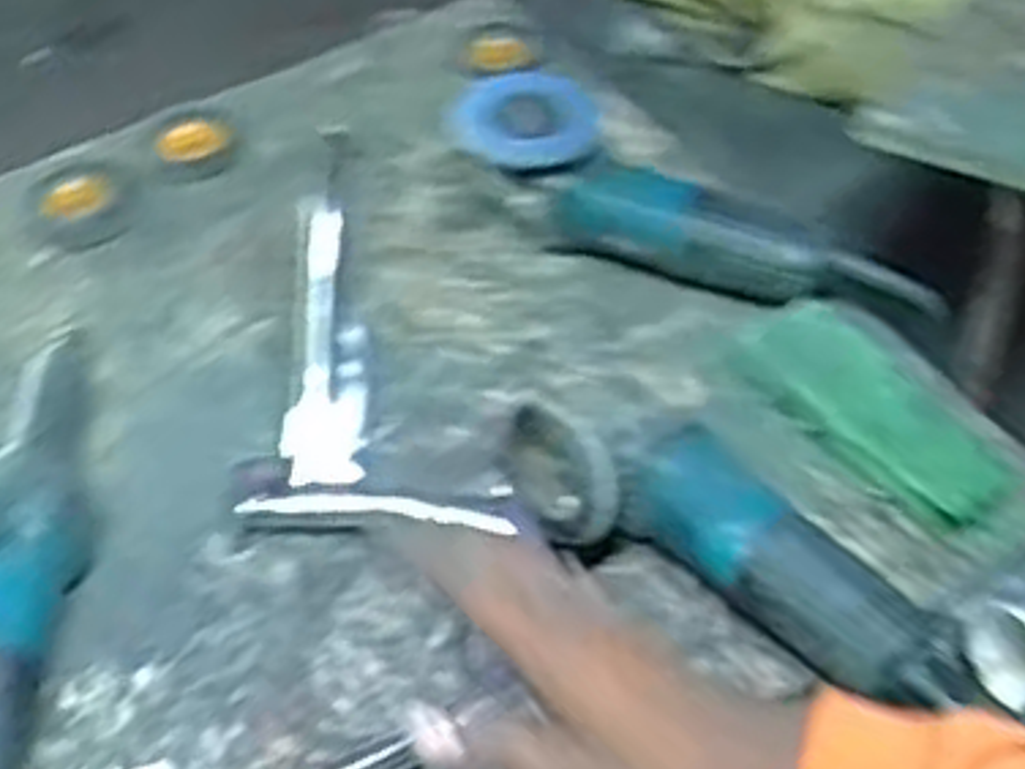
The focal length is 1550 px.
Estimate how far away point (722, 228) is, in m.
0.998
